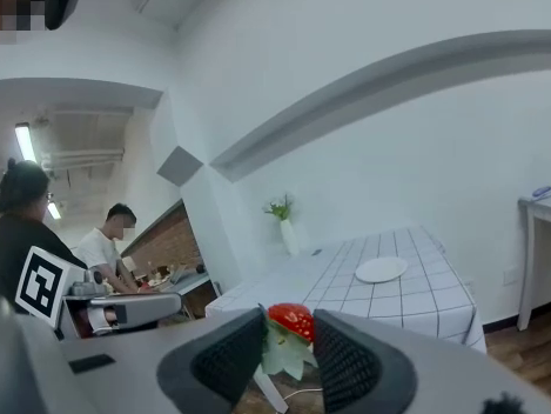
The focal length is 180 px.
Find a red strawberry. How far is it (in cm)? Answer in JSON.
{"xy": [291, 324], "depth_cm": 10.7}
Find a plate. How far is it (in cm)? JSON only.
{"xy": [381, 269], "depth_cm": 46.4}
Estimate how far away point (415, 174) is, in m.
0.666
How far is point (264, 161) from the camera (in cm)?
100.2
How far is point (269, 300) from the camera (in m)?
0.521
